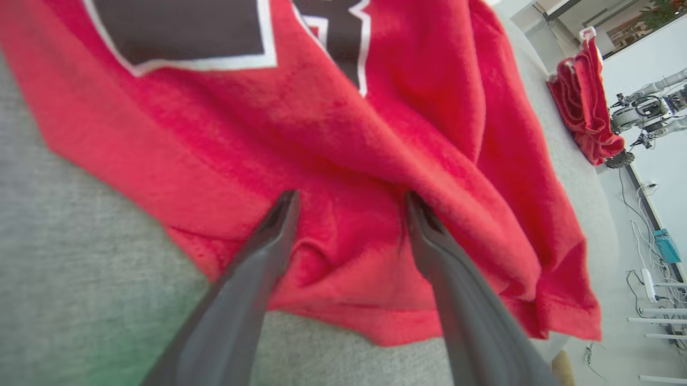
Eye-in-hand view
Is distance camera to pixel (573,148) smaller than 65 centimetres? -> Yep.
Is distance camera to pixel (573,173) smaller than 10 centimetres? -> Nope.
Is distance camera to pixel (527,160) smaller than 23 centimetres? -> Yep.
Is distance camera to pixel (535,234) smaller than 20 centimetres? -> Yep.
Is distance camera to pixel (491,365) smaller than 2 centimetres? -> Nope.
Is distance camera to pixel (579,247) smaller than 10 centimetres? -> Nope.
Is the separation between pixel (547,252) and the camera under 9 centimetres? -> Nope.
